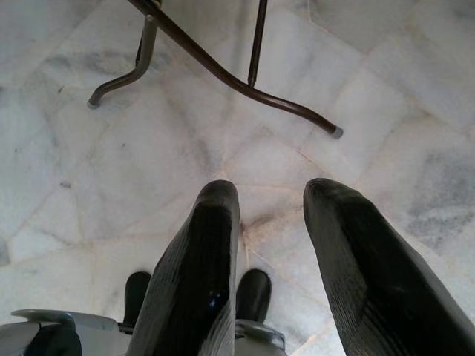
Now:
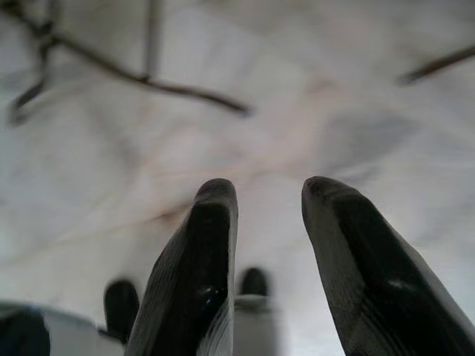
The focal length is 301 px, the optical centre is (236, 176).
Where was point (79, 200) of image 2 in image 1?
[148, 196]
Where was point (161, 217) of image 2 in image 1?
hidden
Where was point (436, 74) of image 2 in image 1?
out of view
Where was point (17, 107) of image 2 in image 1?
[103, 92]
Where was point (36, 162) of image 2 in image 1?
[109, 149]
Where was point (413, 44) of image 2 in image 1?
out of view
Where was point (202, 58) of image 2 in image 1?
[295, 69]
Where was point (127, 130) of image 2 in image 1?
[206, 131]
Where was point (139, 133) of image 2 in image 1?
[219, 136]
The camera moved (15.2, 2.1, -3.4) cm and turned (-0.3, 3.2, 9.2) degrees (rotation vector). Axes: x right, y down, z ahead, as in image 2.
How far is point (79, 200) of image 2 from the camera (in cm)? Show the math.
In image 1: (148, 196)
Lens distortion: small
With the camera's turn undone = (148, 196) rotated by (0.3, -3.2, -9.2) degrees = (134, 210)
Shift in x = 134 − 79 = 55 px
Pixels from centre = 134 − 236 = -102 px
Depth = (focal length × move right − pixels from centre × move ahead) / shift = (301 × 15.2 − (-102) × (-3.4)) / 55 = (4575.2 − 346.8) / 55 = 4228.4 / 55 = 76.9 cm
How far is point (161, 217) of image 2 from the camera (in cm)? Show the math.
In image 1: hidden, so can't triangulate
Estimated depth ≈ 71.3 cm
